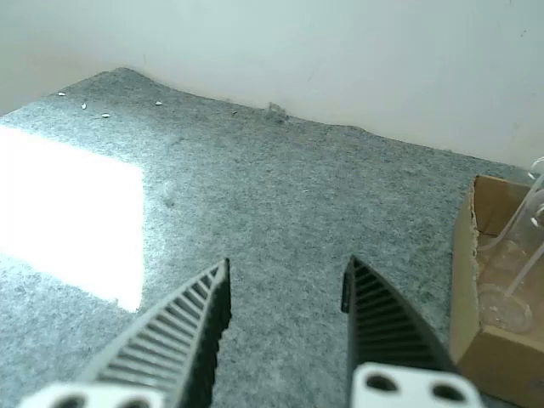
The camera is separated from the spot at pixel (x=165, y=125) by 47 centimetres.
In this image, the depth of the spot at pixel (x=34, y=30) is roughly 61 centimetres.
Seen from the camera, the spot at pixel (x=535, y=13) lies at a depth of 35 centimetres.
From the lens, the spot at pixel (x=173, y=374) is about 8 centimetres away.
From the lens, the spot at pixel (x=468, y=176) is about 41 centimetres away.
